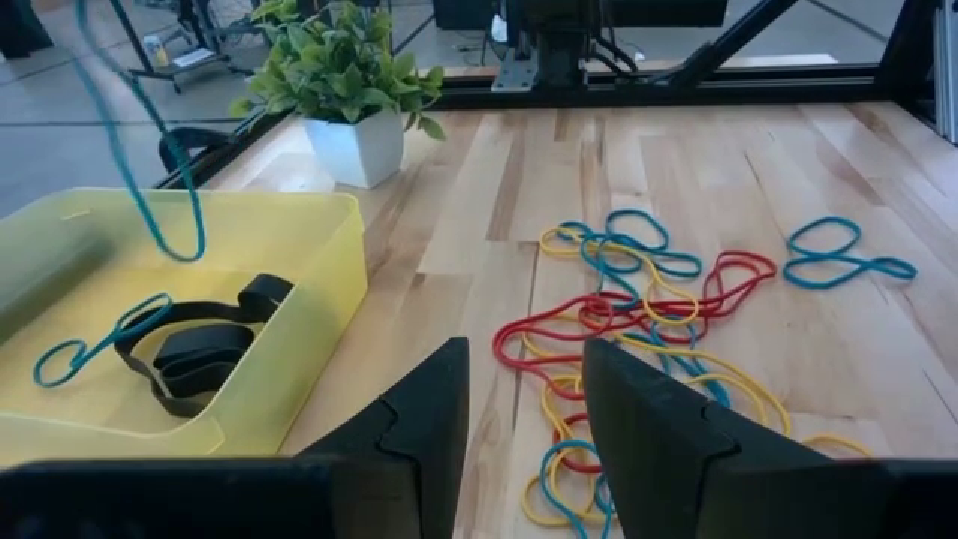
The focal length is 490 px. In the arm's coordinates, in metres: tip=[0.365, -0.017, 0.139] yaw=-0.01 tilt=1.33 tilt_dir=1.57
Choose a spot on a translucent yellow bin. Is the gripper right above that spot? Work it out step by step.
Translucent yellow bin: at (84, 264)
Where the gripper would land: below the picture
Offset right in the picture ≈ -0.330 m
Offset up in the picture ≈ 0.239 m
Picture right, in the arm's axes = (cos(yaw), sin(yaw)) = (cos(-0.01), sin(-0.01)) = (1.000, -0.010)
Picture up, in the arm's axes = (-sin(yaw), cos(yaw)) = (0.010, 1.000)
Move = offset right · picture right + offset up · picture up = -0.330 · (1.000, -0.010) + 0.239 · (0.010, 1.000) = (-0.328, 0.242) m
New position = tip + move = (0.365, -0.017) + (-0.328, 0.242) = (0.037, 0.225) m
Distance to move = √((-0.328)² + 0.242²) = 0.408 m
Lined up (within 0.02 m)? 0.408 ≥ 0.02, so no
